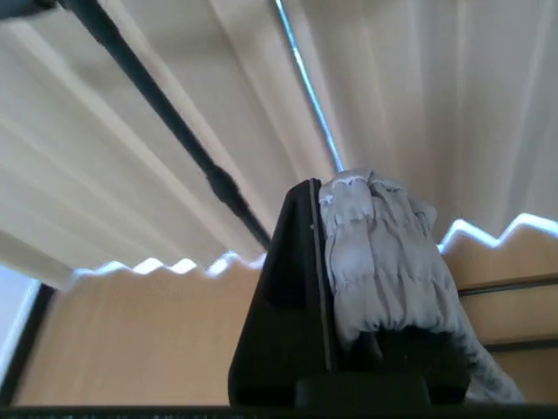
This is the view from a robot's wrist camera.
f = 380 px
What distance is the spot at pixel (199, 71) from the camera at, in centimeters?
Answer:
69.6
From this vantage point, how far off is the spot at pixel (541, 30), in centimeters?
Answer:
56.6
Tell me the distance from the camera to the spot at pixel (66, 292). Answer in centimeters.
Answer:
164.6
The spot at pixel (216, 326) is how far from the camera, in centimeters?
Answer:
133.1
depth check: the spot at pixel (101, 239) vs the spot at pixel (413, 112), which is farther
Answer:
spot at pixel (101, 239)
